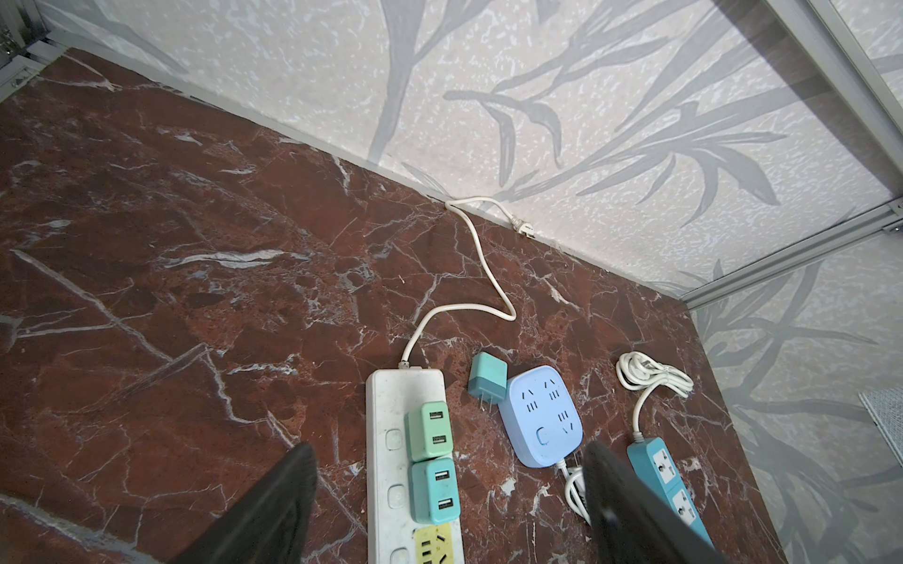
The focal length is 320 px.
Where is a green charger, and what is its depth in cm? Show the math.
Location: (428, 430)
Opposite edges: (407, 434), (450, 428)
Span in pixels = √((450 - 407)² + (434 - 428)²) = 43 px
True span ≈ 3.7 cm
Depth = focal length × true span / span in pixels = 320 × 3.7 / 43 = 27.5 cm
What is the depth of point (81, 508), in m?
0.211
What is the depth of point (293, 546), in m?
0.082
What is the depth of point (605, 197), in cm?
56.1
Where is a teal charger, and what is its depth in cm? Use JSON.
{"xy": [434, 489], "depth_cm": 24.5}
